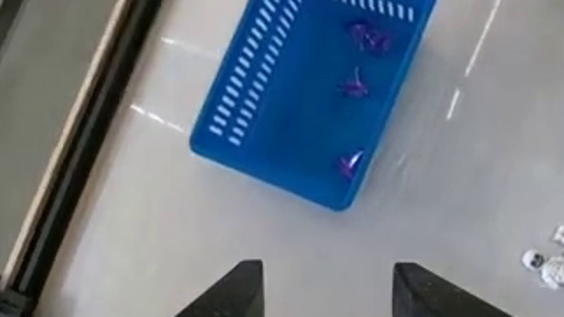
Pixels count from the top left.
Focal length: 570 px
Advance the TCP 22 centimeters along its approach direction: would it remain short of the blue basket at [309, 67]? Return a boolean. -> true
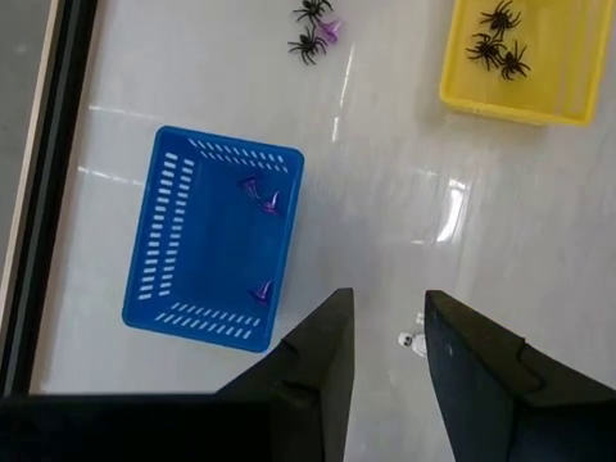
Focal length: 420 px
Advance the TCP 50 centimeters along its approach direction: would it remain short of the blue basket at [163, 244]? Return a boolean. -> false
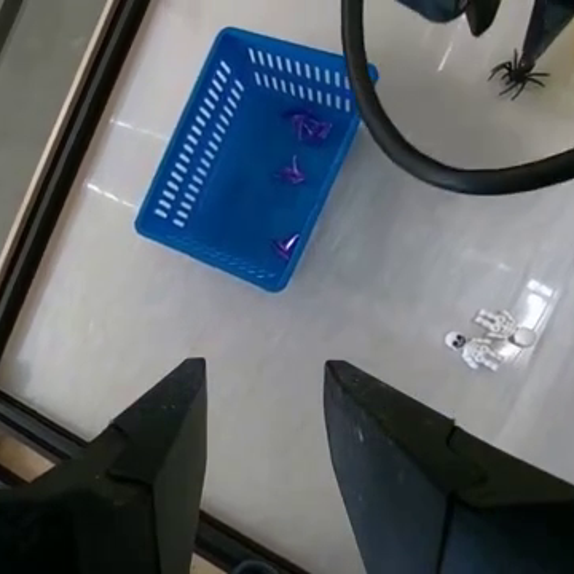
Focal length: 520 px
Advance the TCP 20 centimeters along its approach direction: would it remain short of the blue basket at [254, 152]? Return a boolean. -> true
